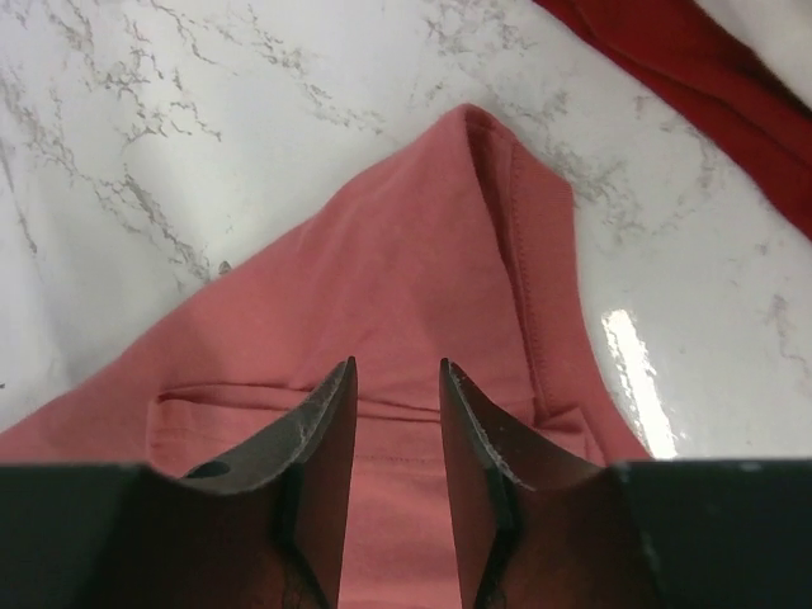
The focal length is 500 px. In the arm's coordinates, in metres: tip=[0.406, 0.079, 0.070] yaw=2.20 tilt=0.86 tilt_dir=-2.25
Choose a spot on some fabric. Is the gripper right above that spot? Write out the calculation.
Fabric: pixel (438, 256)
Where the gripper would land: (429, 355)
Offset right in the picture: about 0.006 m
Offset up in the picture: about 0.037 m
Picture right, in the arm's axes = (cos(yaw), sin(yaw)) = (cos(2.20), sin(2.20)) = (-0.589, 0.808)
Picture up, in the arm's axes = (-sin(yaw), cos(yaw)) = (-0.808, -0.589)
Move = offset right * picture right + offset up * picture up = 0.006 * (-0.589, 0.808) + 0.037 * (-0.808, -0.589) = (-0.033, -0.017) m
Target = tip + move = (0.406, 0.079) + (-0.033, -0.017) = (0.373, 0.062) m
Length of the move = sqrt((-0.033)^2 + (-0.017)^2) = 0.037 m
Lined up (within 0.02 m)? 0.037 >= 0.02, so no
